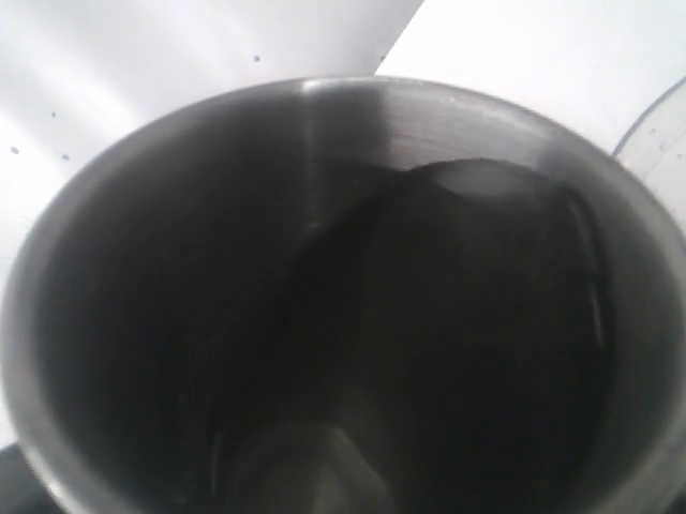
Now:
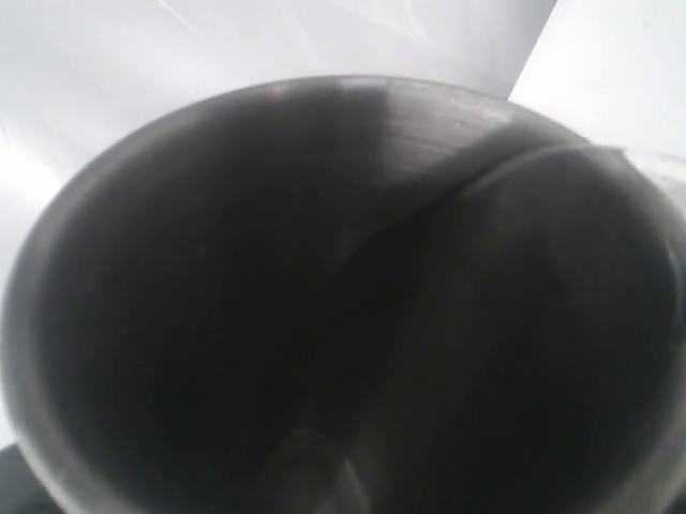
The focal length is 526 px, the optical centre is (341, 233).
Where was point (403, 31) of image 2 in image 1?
out of view
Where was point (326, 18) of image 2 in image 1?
out of view
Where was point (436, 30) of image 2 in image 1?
out of view
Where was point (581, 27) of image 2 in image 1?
out of view
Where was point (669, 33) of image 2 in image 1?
out of view
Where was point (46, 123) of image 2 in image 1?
out of view
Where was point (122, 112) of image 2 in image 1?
out of view
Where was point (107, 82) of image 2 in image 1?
out of view
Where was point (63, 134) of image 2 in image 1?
out of view
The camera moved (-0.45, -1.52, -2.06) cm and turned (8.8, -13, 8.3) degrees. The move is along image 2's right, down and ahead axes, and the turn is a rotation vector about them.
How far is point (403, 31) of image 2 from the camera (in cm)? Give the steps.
Same point in image 1: out of view, so can't triangulate
Depth: about 52.5 cm
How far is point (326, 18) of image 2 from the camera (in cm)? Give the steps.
Same point in image 1: out of view, so can't triangulate
Depth: about 50.2 cm
